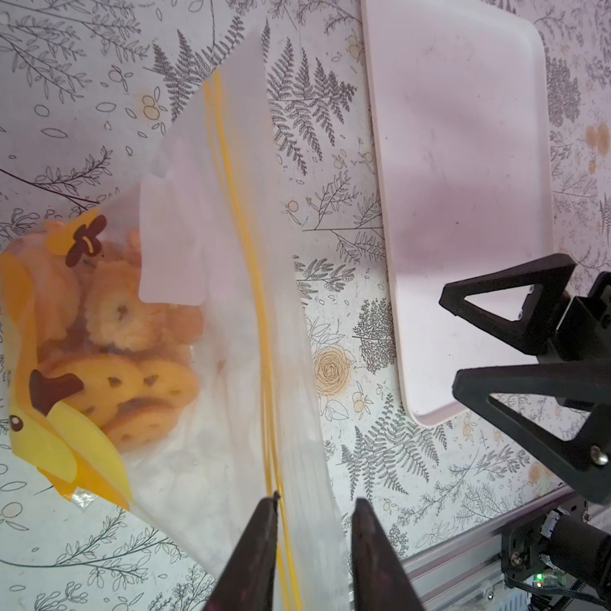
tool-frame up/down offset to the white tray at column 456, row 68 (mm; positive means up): 143
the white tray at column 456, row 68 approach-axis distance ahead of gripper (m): 0.353
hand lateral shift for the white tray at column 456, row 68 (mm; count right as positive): 142
